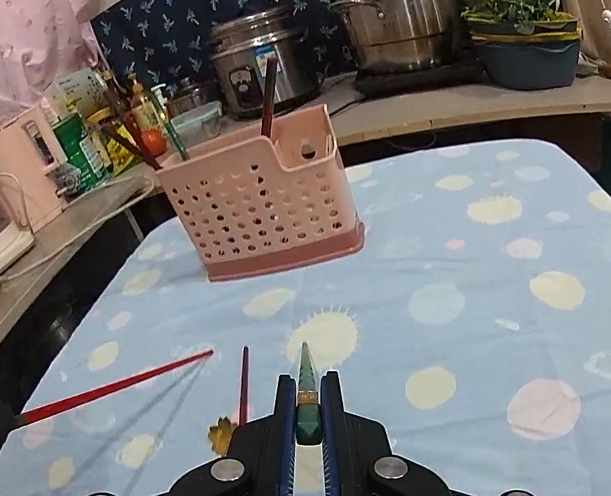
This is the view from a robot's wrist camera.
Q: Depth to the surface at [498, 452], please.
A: 20.1 cm
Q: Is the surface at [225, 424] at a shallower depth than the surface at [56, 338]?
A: Yep
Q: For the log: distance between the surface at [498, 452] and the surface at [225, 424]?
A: 18.7 cm
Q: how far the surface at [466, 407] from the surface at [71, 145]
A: 97.3 cm
